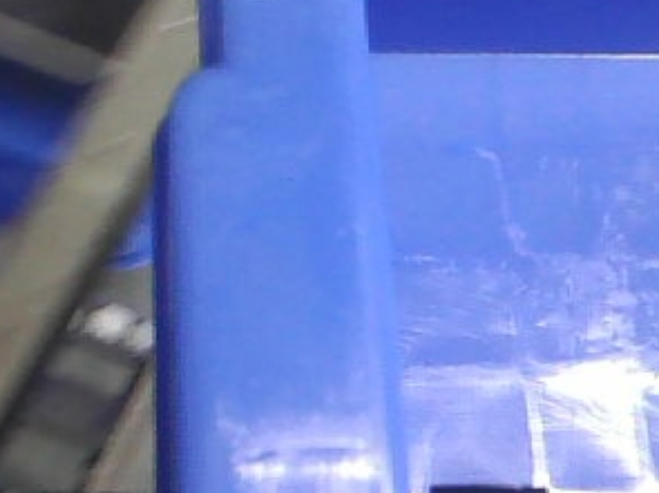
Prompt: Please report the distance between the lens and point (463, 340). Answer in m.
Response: 0.292

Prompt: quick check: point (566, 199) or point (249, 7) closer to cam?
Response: point (249, 7)

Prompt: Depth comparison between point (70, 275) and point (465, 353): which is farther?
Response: point (70, 275)

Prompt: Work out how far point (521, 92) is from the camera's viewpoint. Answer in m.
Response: 0.313

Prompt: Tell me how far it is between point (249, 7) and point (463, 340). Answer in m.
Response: 0.190

